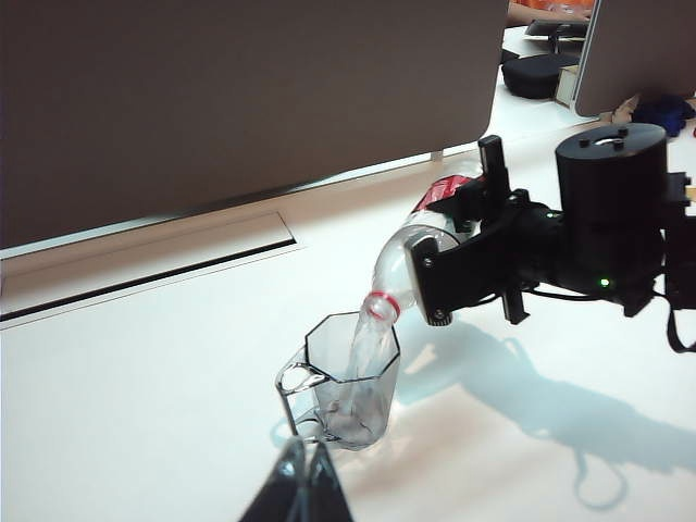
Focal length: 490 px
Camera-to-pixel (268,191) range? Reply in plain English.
Maybe 81.8 cm.
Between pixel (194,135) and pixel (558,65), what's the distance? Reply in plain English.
That's roughly 86.8 cm.
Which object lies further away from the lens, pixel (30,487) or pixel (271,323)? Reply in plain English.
Farther: pixel (271,323)
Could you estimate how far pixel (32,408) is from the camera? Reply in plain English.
Maybe 49.1 cm.
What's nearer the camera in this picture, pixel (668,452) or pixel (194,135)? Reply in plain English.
Pixel (668,452) is nearer.
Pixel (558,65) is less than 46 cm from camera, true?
no
